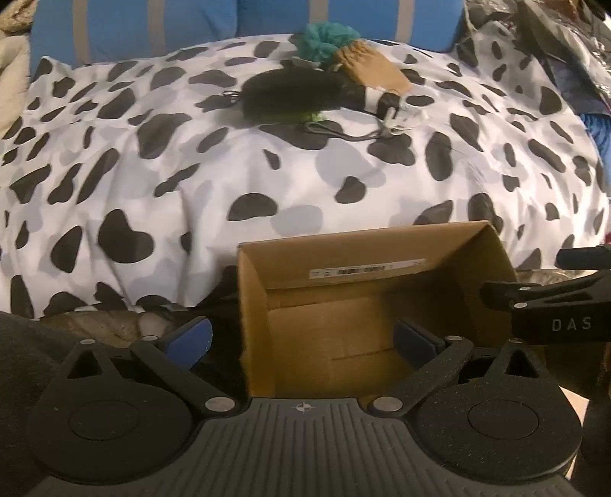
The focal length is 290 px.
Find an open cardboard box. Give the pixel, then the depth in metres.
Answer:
(366,244), 0.257 metres

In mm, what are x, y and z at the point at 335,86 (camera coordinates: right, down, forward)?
(40, -207, 306)

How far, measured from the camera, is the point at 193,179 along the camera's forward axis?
10.68 inches

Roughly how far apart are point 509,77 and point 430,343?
737mm

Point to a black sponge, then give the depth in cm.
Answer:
[291,95], 30.2 cm

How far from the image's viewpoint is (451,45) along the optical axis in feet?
1.762

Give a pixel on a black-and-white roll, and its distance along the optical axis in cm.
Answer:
(377, 101), 34.9 cm

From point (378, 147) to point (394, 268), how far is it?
5.90 inches

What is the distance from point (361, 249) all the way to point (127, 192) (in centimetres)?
26.2

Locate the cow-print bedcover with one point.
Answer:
(190,164)

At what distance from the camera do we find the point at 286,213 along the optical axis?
27.9cm

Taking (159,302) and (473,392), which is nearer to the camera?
(473,392)

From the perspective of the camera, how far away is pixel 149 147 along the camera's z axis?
0.304m

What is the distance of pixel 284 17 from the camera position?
19.46 inches

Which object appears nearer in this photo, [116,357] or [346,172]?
[116,357]

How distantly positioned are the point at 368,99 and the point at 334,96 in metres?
0.069

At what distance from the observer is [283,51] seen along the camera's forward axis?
19.23 inches

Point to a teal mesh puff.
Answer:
(327,38)

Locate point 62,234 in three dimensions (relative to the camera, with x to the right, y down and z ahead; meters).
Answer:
(-0.294, -0.025, 0.253)

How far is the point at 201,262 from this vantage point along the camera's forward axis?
0.878ft

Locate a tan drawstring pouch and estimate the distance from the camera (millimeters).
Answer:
[372, 66], 391 millimeters

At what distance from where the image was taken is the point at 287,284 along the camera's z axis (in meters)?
0.299

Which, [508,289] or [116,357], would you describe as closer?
[116,357]
